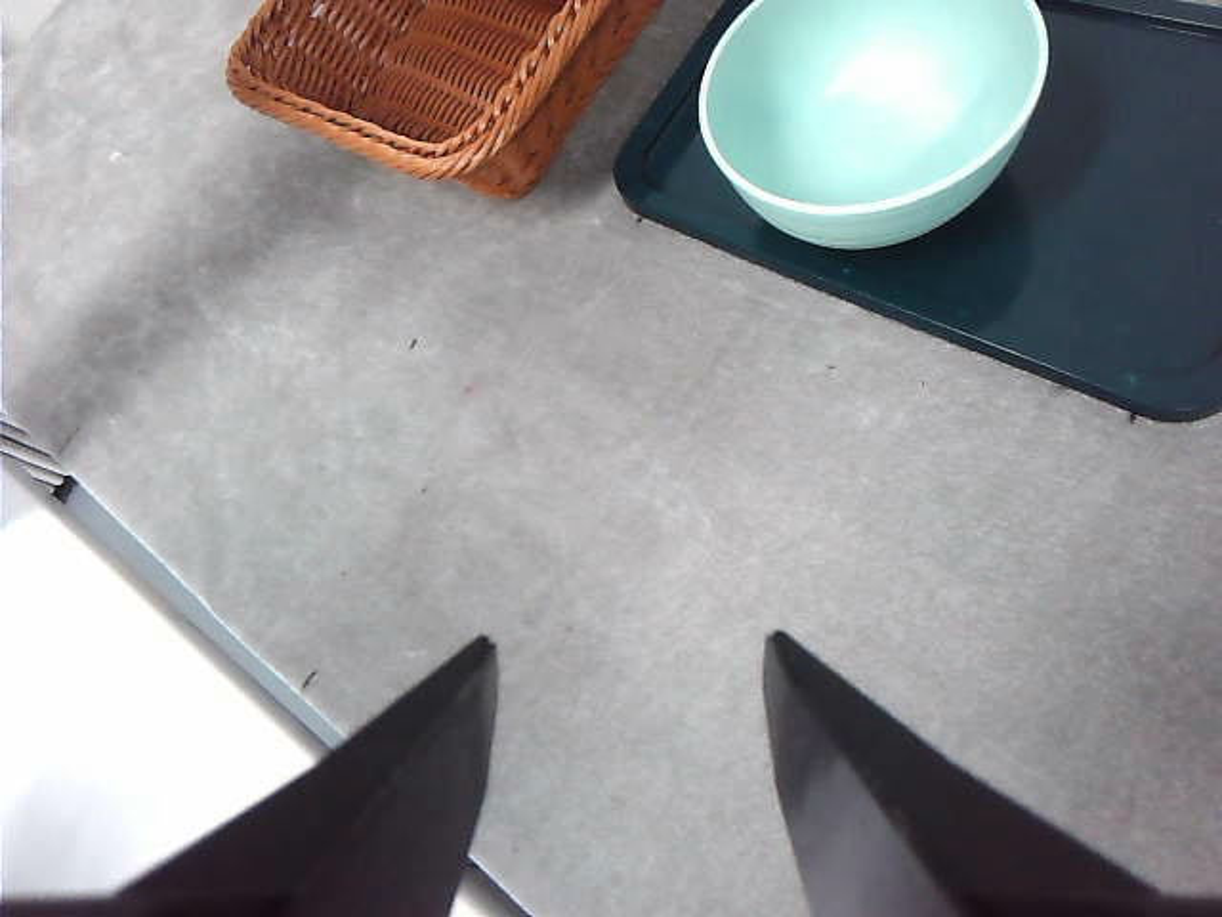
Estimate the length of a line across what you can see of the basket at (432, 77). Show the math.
True span ≈ 17.3 cm
Edges: (239, 99), (590, 99)
Span in pixels = 590 − 239 = 351 px
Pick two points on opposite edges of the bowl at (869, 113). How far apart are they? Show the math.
True span ≈ 11.1 cm
Edges: (699, 125), (1026, 125)
Span in pixels = 1026 − 699 = 327 px
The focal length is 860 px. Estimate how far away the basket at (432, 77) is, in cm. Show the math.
Distance from the camera = focal length × true span / span in pixels = 860 × 17.3 / 351 = 42.4 cm
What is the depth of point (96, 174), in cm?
54.7
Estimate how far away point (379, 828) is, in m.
0.079
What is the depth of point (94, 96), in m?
0.583
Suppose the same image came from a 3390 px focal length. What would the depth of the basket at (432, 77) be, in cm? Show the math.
Distance from the camera = focal length × true span / span in pixels = 3390 × 17.3 / 351 = 167.1 cm
